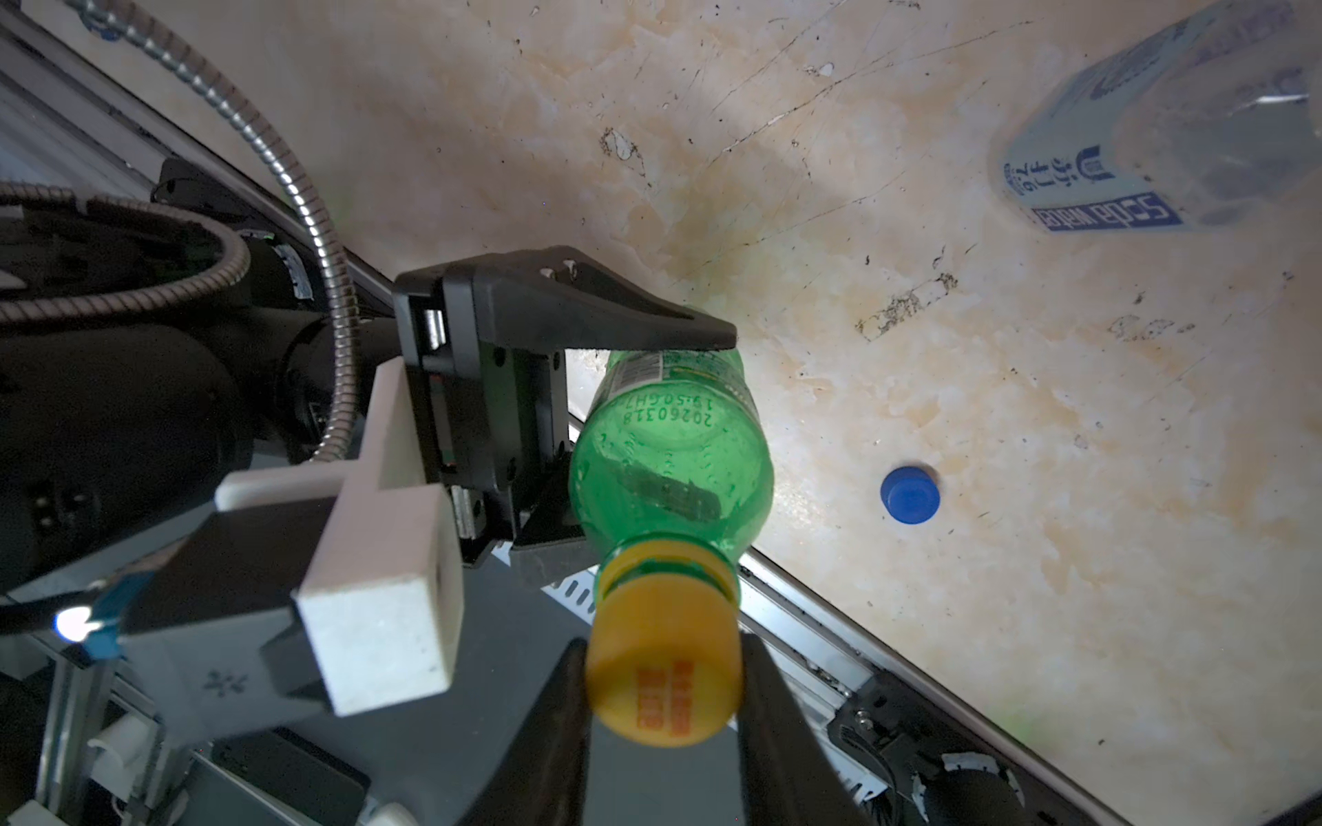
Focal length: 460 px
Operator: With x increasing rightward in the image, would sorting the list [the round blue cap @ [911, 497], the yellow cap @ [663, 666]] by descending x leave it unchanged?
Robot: yes
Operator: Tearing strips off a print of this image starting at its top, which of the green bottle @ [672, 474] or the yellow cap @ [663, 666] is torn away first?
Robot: the green bottle
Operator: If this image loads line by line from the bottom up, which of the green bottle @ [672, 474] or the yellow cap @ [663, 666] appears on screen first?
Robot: the yellow cap
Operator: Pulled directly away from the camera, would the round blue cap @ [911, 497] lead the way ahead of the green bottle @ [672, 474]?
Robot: yes
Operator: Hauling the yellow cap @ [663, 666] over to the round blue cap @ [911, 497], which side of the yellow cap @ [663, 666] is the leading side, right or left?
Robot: right
